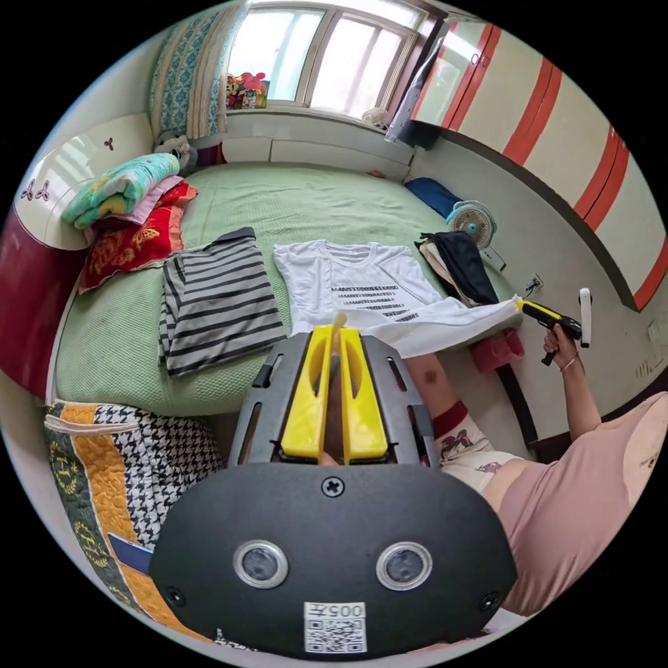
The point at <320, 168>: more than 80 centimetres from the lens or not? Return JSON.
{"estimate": true}

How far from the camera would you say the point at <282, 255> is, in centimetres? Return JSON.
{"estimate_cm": 52.2}

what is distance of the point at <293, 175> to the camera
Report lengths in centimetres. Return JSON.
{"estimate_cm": 100.9}

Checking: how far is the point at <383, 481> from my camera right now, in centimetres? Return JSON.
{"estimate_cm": 4.8}

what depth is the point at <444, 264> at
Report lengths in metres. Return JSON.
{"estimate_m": 0.634}

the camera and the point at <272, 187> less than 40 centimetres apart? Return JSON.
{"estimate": false}

